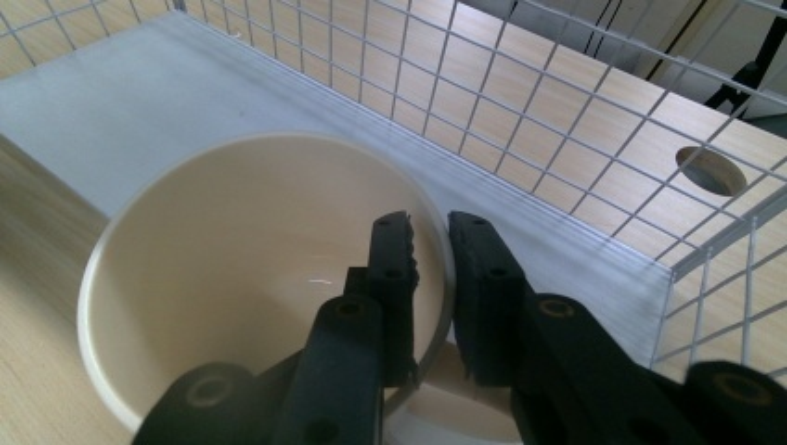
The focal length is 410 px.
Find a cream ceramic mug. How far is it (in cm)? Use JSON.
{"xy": [225, 254], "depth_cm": 16.4}
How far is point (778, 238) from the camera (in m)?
0.262
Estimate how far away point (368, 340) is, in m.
0.063
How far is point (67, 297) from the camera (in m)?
0.189
